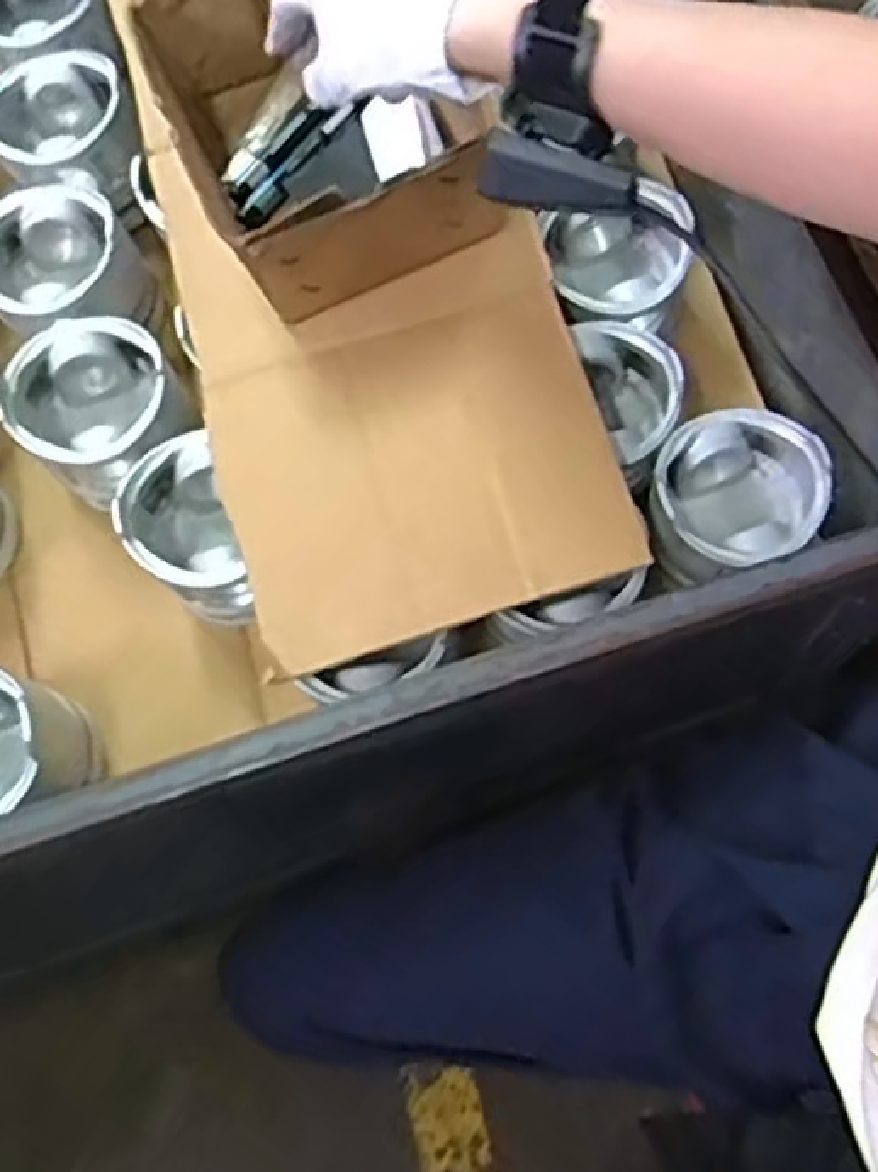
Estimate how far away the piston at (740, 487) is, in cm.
68.1
